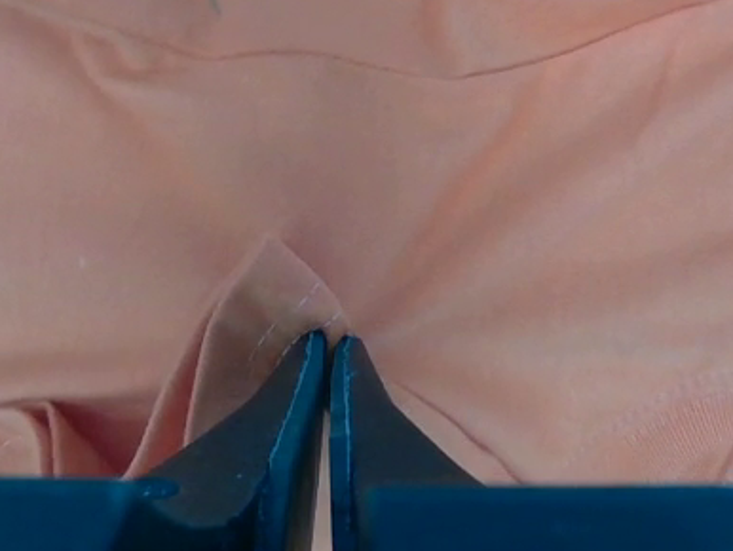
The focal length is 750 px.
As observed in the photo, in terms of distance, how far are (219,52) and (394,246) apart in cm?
6.6

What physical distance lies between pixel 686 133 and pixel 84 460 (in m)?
0.18

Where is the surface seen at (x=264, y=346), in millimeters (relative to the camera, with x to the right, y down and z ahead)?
(-23, 16, 168)

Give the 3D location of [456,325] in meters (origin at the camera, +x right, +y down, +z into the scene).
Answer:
(0.024, 0.013, 0.197)

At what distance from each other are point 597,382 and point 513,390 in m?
0.02

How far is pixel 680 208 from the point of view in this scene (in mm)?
200

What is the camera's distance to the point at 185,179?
7.52 inches

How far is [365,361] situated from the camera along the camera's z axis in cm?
13.2

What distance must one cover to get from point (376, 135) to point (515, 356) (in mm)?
69

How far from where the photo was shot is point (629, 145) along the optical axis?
0.637 feet

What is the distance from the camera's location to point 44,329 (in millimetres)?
192

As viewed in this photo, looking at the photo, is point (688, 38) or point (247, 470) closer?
point (247, 470)

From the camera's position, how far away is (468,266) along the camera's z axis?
198 millimetres

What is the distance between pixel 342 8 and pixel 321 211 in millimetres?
51

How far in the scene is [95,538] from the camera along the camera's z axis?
0.04 metres

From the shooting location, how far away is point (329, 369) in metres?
0.14

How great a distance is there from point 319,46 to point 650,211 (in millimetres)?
98

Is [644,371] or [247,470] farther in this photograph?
[644,371]

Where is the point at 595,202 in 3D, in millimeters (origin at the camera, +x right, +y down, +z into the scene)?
(61, -20, 198)

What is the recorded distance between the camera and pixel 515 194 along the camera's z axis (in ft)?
0.65

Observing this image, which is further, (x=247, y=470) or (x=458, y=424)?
(x=458, y=424)
